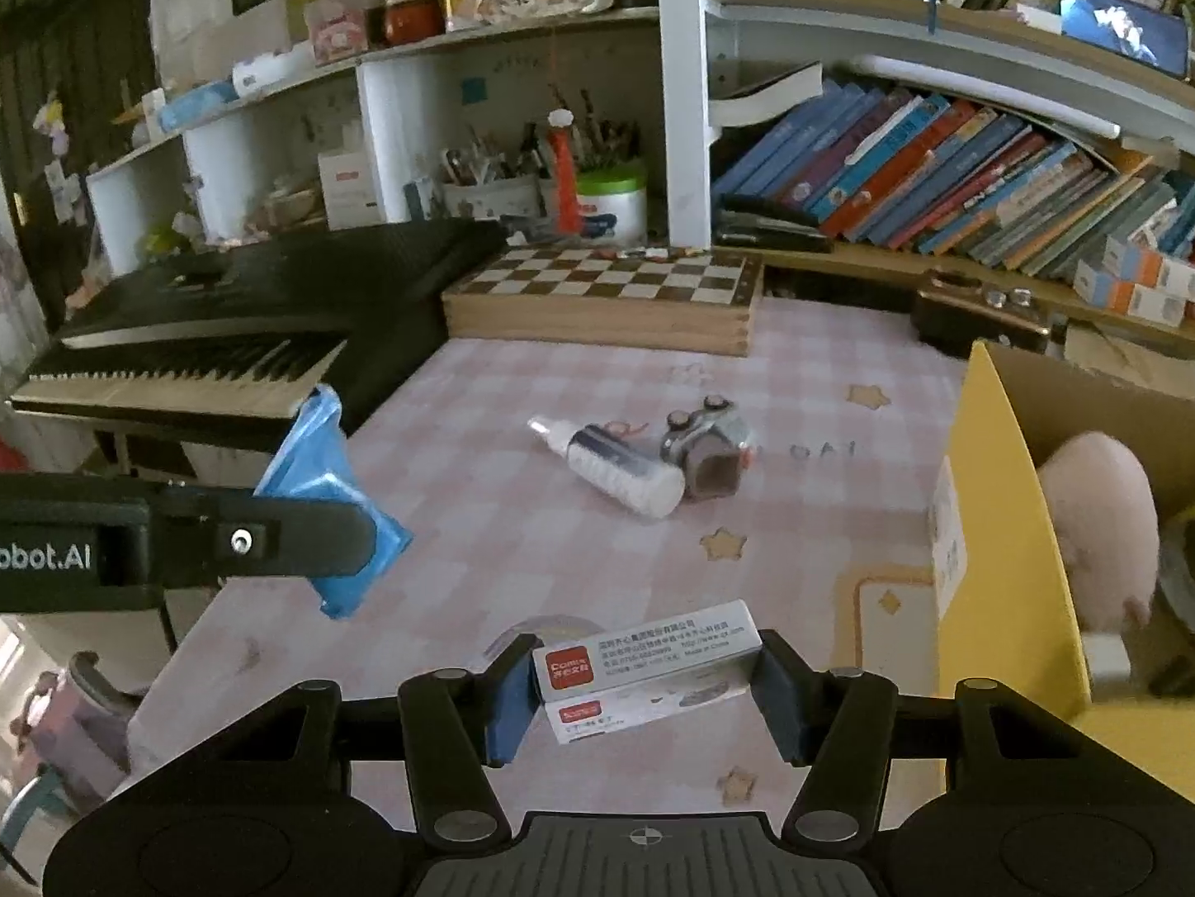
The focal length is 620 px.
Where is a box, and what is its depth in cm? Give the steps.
Position in the image: (611, 681)
Edges: (542, 698), (760, 645)
Apparent size = sqrt((760 - 542)^2 + (698 - 645)^2) = 224 px
Real size: about 4.8 cm
Depth = focal length * real size / apparent size = 620 * 4.8 / 224 = 13.3 cm
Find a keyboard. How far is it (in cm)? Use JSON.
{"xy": [208, 349], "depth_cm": 57.1}
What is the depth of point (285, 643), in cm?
29.3
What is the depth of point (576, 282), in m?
0.53
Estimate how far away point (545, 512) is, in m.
0.37
